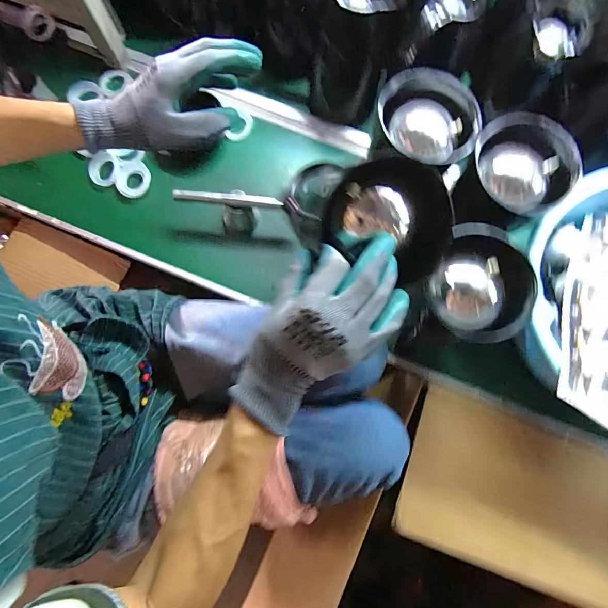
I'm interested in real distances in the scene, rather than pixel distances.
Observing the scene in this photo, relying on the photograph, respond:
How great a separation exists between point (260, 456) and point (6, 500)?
171mm

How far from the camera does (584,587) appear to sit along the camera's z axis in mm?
462

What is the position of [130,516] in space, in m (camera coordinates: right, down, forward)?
(-0.220, 0.269, 0.441)

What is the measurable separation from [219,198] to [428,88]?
1.091ft

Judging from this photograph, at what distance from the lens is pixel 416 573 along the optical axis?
747 mm

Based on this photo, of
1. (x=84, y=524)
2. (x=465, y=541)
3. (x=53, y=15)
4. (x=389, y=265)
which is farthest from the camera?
(x=53, y=15)

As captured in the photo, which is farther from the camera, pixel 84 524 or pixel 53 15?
pixel 53 15

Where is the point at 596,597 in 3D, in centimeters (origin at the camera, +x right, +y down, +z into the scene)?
(38.7, 38.8, 46.0)

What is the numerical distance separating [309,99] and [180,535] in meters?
0.717

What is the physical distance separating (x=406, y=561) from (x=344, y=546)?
396 mm

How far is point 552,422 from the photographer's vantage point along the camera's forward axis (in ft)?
1.803

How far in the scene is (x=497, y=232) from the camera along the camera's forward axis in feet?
1.336

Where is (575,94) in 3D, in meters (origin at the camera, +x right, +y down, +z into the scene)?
(0.414, -0.320, 0.532)

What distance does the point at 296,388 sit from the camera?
30.4 centimetres

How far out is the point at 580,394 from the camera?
423 mm

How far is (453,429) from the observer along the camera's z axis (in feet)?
1.706

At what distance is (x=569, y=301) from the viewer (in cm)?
49.5

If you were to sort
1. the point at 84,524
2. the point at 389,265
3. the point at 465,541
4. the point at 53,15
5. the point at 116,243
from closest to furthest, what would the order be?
the point at 389,265, the point at 84,524, the point at 465,541, the point at 116,243, the point at 53,15

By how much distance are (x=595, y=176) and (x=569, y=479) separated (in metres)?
0.440

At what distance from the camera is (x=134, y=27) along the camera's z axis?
0.660 meters

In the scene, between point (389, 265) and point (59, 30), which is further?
point (59, 30)

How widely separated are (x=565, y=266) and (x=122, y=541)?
0.733 metres

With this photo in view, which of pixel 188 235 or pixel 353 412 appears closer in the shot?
pixel 353 412
